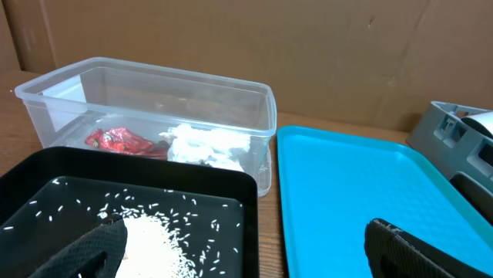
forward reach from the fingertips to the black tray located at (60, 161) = 7.8 in
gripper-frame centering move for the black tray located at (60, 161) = left by 9.3 in and down by 3.6 in
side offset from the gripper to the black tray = left by 9.3 in
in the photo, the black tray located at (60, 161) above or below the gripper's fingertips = above
